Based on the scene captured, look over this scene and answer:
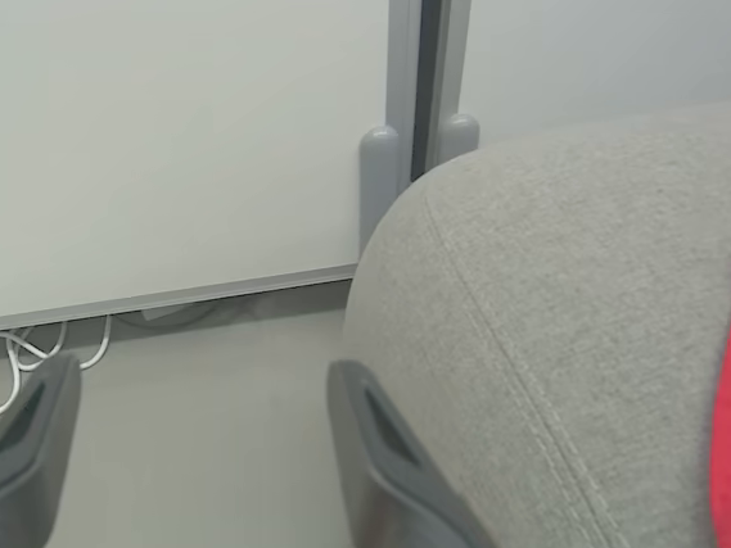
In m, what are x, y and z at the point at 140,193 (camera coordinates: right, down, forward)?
(-0.237, -0.089, 0.646)

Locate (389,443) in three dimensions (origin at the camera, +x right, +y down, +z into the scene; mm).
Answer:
(3, 24, 89)

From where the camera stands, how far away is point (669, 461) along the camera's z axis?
19.9 centimetres

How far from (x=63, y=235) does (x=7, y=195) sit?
0.072 m

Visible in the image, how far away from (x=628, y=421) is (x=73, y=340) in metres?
0.705

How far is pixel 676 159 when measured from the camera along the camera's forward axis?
33.6 cm

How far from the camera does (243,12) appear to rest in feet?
1.906

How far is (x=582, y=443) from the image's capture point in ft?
0.703

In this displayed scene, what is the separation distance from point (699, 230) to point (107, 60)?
497 mm

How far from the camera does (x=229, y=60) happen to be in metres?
0.599

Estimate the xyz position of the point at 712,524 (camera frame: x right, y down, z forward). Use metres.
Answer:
(0.090, 0.066, 0.182)

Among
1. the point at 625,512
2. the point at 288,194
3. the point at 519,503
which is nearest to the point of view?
the point at 625,512

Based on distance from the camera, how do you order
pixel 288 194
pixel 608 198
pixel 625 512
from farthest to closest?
pixel 288 194, pixel 608 198, pixel 625 512

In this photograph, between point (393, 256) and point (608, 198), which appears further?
point (393, 256)

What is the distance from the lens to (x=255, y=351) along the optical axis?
757 millimetres

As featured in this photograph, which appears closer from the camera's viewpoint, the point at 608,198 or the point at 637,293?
the point at 637,293

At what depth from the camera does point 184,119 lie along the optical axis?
0.617 meters

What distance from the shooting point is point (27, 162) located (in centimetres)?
59.2

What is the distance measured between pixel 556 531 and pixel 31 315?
0.667m

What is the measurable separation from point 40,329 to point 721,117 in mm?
737

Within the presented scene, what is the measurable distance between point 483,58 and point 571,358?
49.3 centimetres

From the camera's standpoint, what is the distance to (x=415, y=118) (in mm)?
697

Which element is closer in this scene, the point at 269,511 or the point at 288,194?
the point at 269,511
